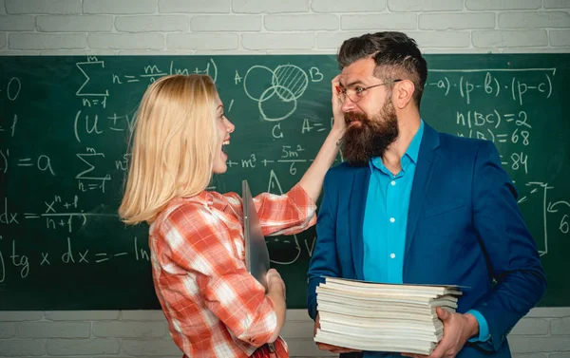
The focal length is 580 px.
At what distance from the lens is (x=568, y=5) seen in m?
3.00

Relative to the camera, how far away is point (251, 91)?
3.02 meters

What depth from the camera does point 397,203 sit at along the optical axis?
5.37ft

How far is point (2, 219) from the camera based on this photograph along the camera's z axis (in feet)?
9.94

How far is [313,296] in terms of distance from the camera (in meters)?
1.68

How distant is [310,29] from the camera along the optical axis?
3014 millimetres

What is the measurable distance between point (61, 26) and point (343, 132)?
188cm

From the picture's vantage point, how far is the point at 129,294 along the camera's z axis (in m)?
3.00

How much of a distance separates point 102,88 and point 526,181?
227 centimetres

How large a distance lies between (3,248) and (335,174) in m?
2.07

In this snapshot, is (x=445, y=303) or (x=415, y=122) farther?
(x=415, y=122)

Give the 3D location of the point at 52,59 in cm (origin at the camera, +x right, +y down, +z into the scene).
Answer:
(-122, -63, 304)

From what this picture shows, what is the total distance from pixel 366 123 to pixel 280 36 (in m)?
1.41

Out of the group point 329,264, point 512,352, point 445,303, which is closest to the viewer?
point 445,303

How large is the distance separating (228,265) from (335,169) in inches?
23.9

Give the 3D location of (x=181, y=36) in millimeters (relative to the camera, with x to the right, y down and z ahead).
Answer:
(-539, -745, 3025)

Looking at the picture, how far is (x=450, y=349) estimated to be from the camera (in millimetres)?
1341

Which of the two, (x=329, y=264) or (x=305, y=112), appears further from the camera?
(x=305, y=112)

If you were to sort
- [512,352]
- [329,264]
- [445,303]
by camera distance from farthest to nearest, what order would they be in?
[512,352] > [329,264] > [445,303]

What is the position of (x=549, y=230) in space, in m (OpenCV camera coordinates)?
(1.37, 0.27, 2.99)

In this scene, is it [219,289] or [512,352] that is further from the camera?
[512,352]

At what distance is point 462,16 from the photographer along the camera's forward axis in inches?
119

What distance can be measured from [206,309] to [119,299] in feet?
5.61
